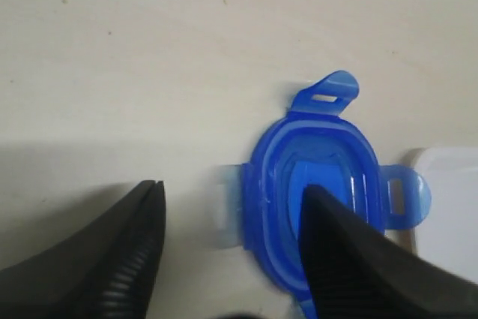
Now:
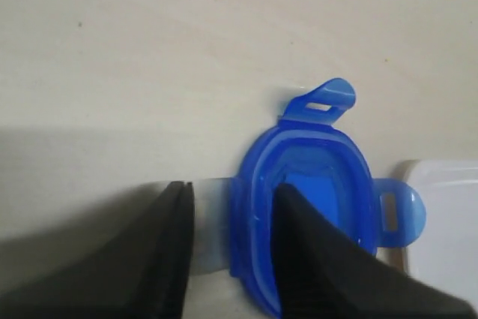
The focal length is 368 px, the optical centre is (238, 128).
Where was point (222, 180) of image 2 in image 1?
[235, 167]
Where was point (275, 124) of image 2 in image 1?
[283, 116]
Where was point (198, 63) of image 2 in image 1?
[211, 62]
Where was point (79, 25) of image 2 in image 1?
[106, 32]
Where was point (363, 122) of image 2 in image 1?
[370, 112]
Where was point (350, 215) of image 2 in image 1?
[357, 199]
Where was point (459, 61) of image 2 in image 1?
[468, 51]
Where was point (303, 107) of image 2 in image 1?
[309, 99]
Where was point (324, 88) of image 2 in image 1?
[327, 81]
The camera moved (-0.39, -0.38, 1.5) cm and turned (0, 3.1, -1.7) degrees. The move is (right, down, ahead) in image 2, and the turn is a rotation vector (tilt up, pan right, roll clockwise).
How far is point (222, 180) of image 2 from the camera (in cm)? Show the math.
In image 1: (235, 167)
Lens distortion: small
Without the rotation = (235, 167) rotated by (0, -3.1, 1.7) degrees = (214, 167)
Shift in y = 167 - 180 = -13 px
Pixels from centre = 167 - 128 = 39 px
Depth = (focal length * move down - pixels from centre * move ahead) / shift = (368 * (-0.38) - 39 * 1.5) / (-13) = (-139.84 - 58.5) / (-13) = -198.34 / (-13) = 15.3 cm
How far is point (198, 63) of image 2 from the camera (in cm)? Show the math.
In image 1: (211, 62)
Lens distortion: small
Without the rotation = (211, 62) rotated by (0, -3.1, 1.7) degrees = (193, 61)
Shift in x = 193 - 198 = -5 px, too small to triangulate
Estimated depth: about 14.6 cm
